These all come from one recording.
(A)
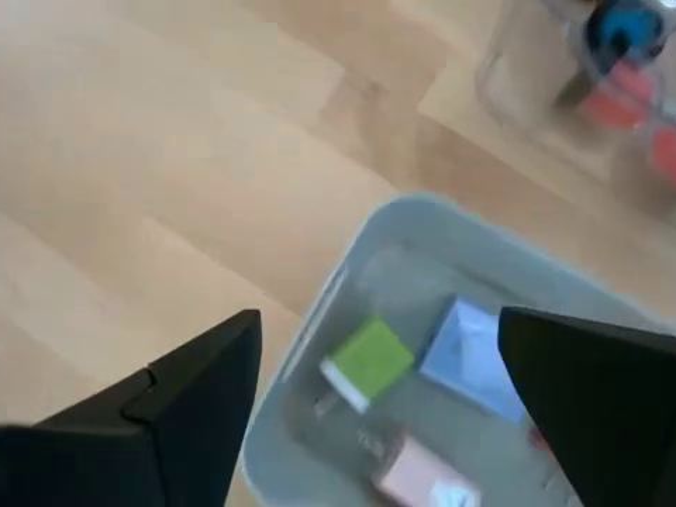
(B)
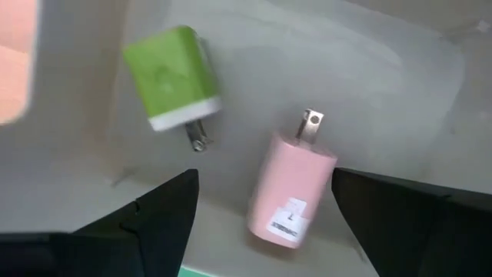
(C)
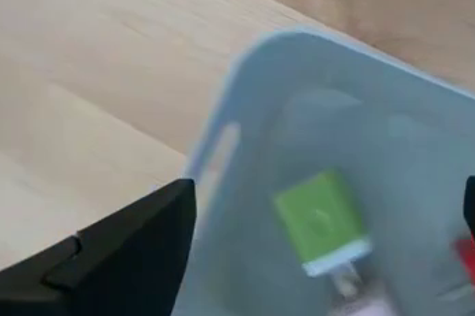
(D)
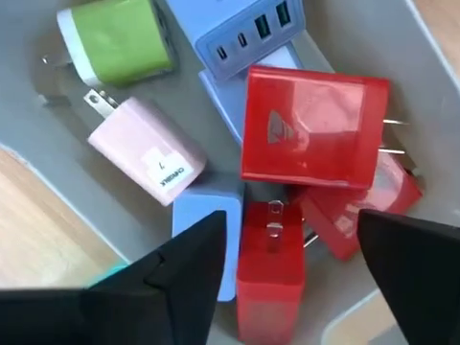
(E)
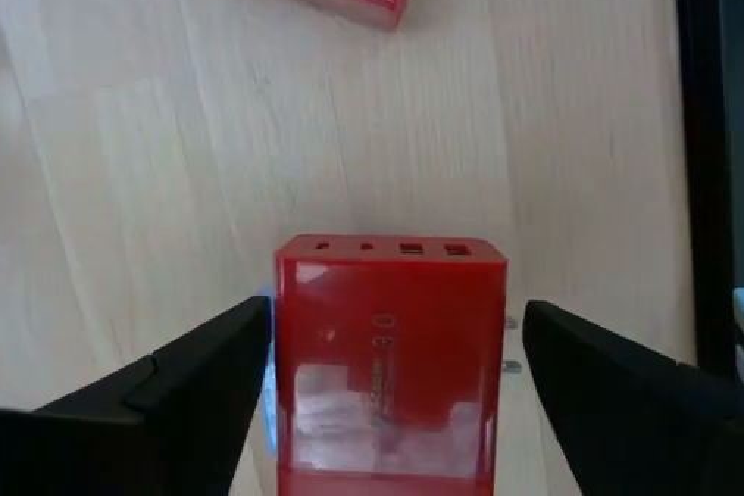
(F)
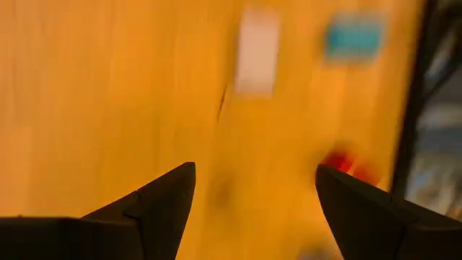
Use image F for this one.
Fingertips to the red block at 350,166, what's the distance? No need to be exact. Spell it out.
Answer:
seventeen centimetres
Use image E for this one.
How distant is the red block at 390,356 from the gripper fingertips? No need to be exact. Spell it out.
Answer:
two centimetres
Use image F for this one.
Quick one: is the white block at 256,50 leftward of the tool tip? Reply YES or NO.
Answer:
NO
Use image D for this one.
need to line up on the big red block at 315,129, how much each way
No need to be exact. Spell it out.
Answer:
right: one centimetre / up: three centimetres
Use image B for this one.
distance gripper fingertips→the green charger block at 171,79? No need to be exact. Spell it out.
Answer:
six centimetres
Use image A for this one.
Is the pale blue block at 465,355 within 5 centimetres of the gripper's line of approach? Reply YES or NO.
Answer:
NO
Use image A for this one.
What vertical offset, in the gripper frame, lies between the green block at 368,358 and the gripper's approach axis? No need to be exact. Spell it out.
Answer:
down: seven centimetres
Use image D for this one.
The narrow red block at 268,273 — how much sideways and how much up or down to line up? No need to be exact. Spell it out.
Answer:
left: one centimetre / down: three centimetres
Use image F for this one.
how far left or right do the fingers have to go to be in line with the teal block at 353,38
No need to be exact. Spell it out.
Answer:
right: twelve centimetres
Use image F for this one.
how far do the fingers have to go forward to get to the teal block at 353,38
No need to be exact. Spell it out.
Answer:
seventeen centimetres
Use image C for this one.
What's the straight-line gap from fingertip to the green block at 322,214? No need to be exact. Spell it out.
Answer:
eight centimetres
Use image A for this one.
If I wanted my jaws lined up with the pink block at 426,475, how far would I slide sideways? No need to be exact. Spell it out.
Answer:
right: three centimetres
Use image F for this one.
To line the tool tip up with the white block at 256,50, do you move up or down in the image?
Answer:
up
